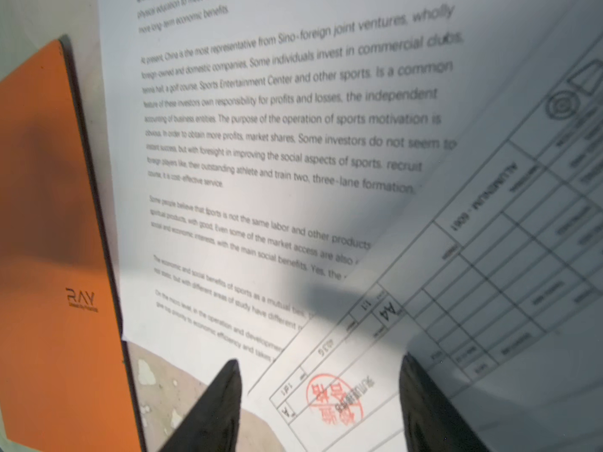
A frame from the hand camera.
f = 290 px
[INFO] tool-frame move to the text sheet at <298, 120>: Left: 4 mm, up: 68 mm, forward: 41 mm.
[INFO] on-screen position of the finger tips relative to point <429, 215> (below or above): Below.
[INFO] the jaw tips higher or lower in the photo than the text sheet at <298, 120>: Lower.
